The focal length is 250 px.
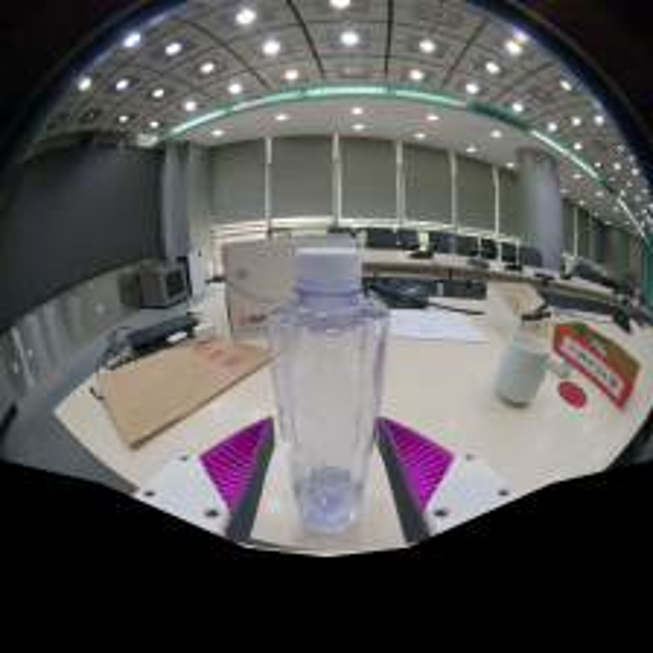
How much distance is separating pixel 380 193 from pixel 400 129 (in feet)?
5.063

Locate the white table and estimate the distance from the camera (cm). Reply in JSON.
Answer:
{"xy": [467, 395], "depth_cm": 36.5}

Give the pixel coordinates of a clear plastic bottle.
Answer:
(325, 374)

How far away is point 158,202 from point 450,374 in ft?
15.980

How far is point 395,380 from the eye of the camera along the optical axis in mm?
422

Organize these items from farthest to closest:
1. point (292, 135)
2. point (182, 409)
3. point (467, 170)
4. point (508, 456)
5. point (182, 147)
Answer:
point (467, 170) > point (292, 135) > point (182, 147) > point (182, 409) > point (508, 456)

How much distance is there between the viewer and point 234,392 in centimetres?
38.8

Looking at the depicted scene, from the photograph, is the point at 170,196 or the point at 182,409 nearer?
the point at 182,409

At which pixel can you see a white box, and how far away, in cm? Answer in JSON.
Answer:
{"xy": [260, 284], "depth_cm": 54.9}

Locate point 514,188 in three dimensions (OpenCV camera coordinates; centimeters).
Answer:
(495.3, -364.4, 454.5)

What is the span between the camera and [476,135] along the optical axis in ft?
9.617

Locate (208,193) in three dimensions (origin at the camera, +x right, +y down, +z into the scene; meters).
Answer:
(-2.446, -2.682, 4.277)

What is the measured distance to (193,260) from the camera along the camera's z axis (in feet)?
12.379

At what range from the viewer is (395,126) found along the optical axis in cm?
345.9

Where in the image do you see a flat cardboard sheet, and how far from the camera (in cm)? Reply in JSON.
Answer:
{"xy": [176, 386], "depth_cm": 38.2}

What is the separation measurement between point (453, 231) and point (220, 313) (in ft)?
19.086

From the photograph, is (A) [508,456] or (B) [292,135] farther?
(B) [292,135]

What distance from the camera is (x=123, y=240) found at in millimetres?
2723

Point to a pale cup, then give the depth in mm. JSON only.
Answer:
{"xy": [523, 362], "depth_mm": 294}

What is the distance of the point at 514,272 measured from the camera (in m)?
1.731

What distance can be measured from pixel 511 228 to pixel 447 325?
265.43 inches

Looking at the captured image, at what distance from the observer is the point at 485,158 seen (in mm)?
4085
